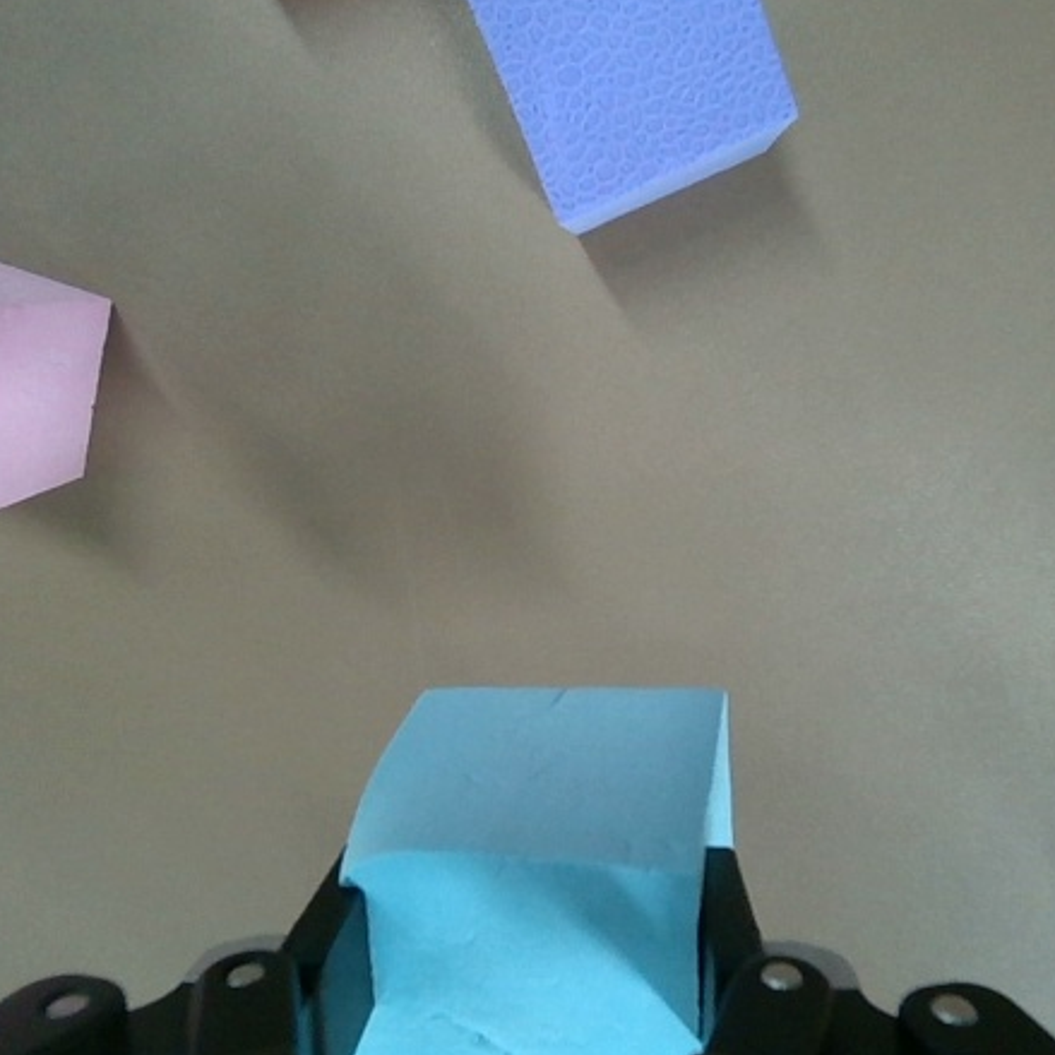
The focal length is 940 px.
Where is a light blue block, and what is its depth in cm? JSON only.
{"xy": [532, 835], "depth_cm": 13.7}
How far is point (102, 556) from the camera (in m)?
0.315
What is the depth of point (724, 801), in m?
0.167
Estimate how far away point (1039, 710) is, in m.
0.315
